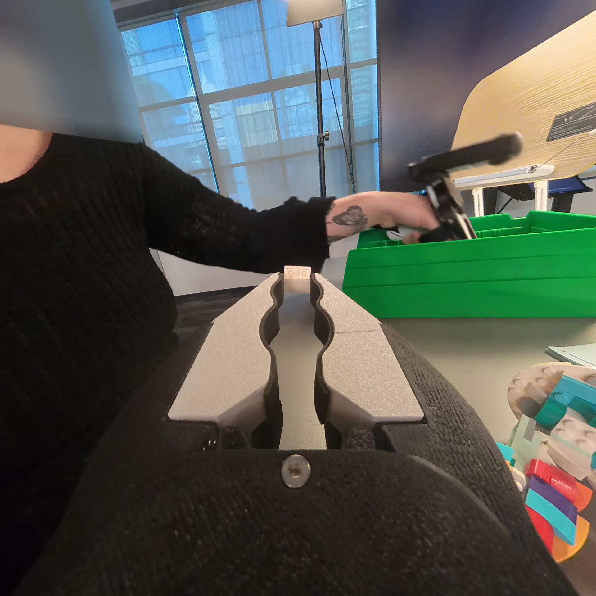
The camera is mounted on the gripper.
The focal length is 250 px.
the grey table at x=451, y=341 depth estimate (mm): 274
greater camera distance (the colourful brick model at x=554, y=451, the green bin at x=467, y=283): green bin
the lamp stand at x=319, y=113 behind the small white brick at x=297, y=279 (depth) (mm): 740
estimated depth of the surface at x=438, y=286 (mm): 307
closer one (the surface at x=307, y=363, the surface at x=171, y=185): surface at x=307, y=363
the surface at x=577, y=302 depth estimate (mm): 275
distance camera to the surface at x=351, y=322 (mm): 97
